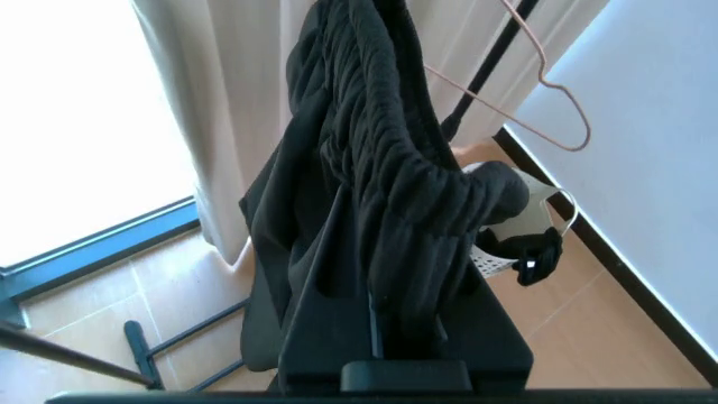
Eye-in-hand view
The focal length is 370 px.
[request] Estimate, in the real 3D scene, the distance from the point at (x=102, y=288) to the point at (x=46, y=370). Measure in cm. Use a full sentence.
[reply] A string stretched from the point at (x=102, y=288) to the point at (x=46, y=370) would measure 25.3 cm.
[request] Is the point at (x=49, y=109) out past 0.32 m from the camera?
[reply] yep
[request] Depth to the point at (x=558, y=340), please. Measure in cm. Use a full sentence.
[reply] The point at (x=558, y=340) is at a depth of 140.3 cm.
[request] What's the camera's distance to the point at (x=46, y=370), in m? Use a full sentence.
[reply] The camera sees the point at (x=46, y=370) at a depth of 1.056 m.
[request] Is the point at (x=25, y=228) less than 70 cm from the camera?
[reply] nope
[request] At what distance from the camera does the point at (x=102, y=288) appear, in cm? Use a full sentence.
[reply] The estimated depth of the point at (x=102, y=288) from the camera is 117.8 cm.
